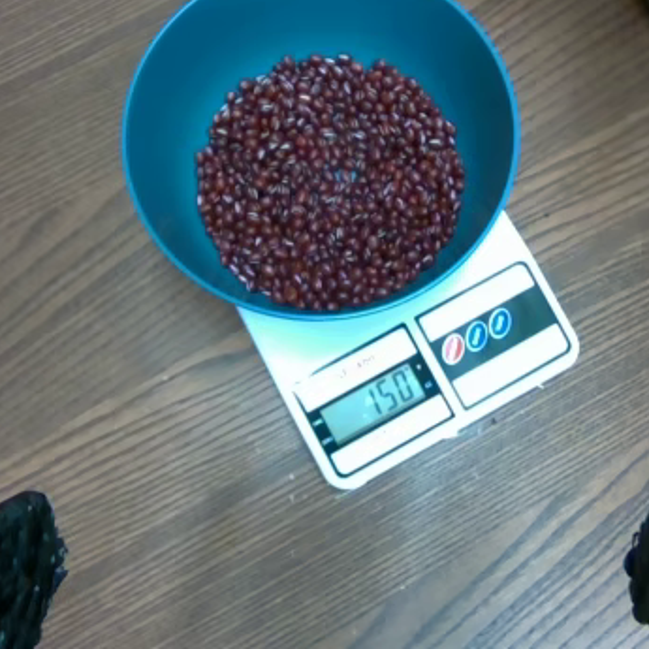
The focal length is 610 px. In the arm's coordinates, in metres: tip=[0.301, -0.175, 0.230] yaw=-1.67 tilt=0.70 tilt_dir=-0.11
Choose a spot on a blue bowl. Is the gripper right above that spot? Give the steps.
Blue bowl: pixel (375, 15)
Where the gripper would land: (350, 482)
Error right in the picture ≈ 0.009 m
Error up in the picture ≈ 0.222 m
Picture right, in the arm's axes = (cos(yaw), sin(yaw)) = (cos(-1.67), sin(-1.67)) = (-0.099, -0.995)
Picture up, in the arm's axes = (-sin(yaw), cos(yaw)) = (0.995, -0.099)
Move = error right × picture right + error up × picture up = 0.009 × (-0.099, -0.995) + 0.222 × (0.995, -0.099) = (0.220, -0.031) m
Goal = tip + move = (0.301, -0.175) + (0.220, -0.031) = (0.521, -0.206) m
Length of the move = √(0.220² + (-0.031)²) = 0.222 m
Lined up (within 0.02 m)? 0.222 ≥ 0.02, so no
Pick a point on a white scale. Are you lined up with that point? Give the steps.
White scale: pixel (395, 375)
Where the gripper would land: (350, 482)
Error right in the picture ≈ 0.023 m
Error up in the picture ≈ 0.055 m
Picture right, in the arm's axes = (cos(yaw), sin(yaw)) = (cos(-1.67), sin(-1.67)) = (-0.099, -0.995)
Picture up, in the arm's axes = (-sin(yaw), cos(yaw)) = (0.995, -0.099)
Move = error right × picture right + error up × picture up = 0.023 × (-0.099, -0.995) + 0.055 × (0.995, -0.099) = (0.052, -0.028) m
Goal = tip + move = (0.301, -0.175) + (0.052, -0.028) = (0.353, -0.203) m
Length of the move = √(0.052² + (-0.028)²) = 0.059 m
Lined up (within 0.02 m)? 0.059 ≥ 0.02, so no
